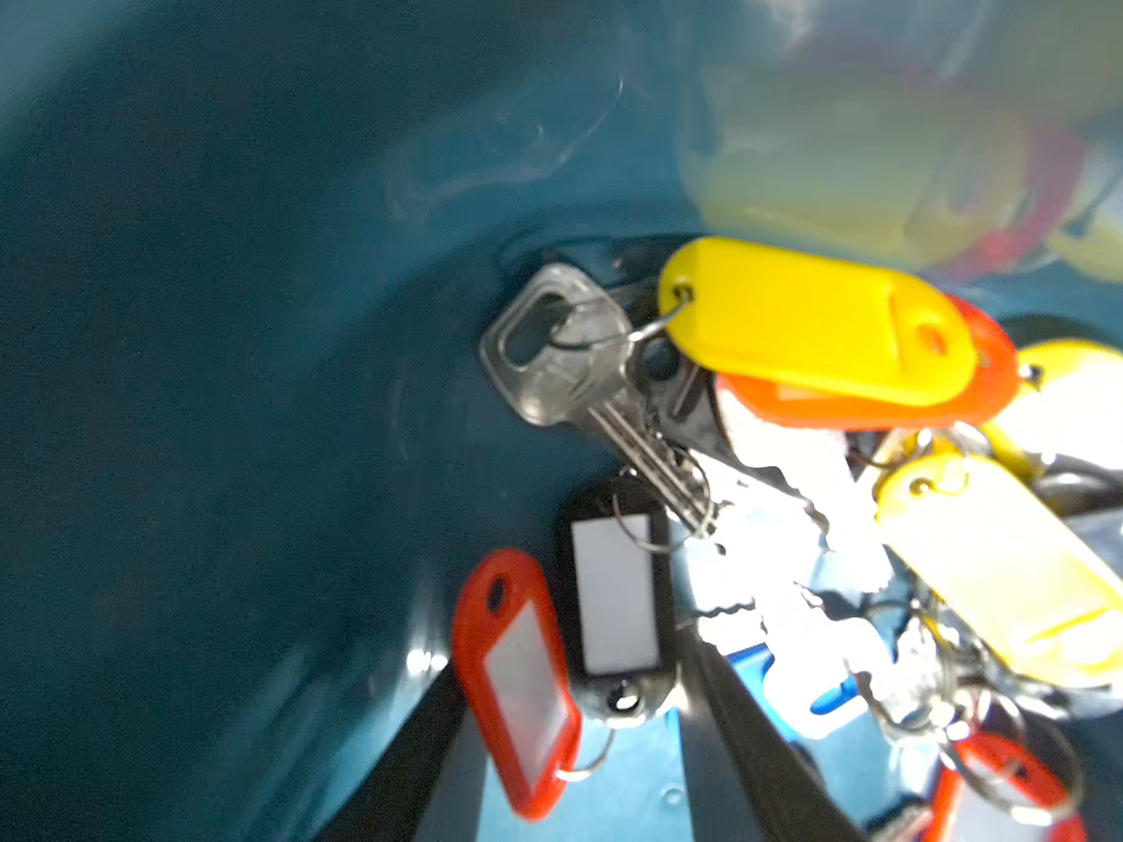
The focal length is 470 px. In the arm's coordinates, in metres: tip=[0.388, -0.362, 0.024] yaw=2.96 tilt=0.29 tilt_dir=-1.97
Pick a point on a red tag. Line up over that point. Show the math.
Red tag: at (505, 632)
Where the gripper would land: (575, 672)
Gap right in the image ≈ -0.012 m
Gap up in the image ≈ 0.018 m
Image right, in the arm's axes = (cos(yaw), sin(yaw)) = (cos(2.96), sin(2.96)) = (-0.984, 0.181)
Image up, in the arm's axes = (-sin(yaw), cos(yaw)) = (-0.181, -0.984)
Move = gap right * image right + gap up * image up = -0.012 * (-0.984, 0.181) + 0.018 * (-0.181, -0.984) = (0.009, -0.020) m
Target = tip + move = (0.388, -0.362) + (0.009, -0.020) = (0.397, -0.382) m
Distance to move = sqrt(0.009^2 + (-0.020)^2) = 0.022 m
Lined up before moving (within 0.02 m)? 0.022 >= 0.02, so no
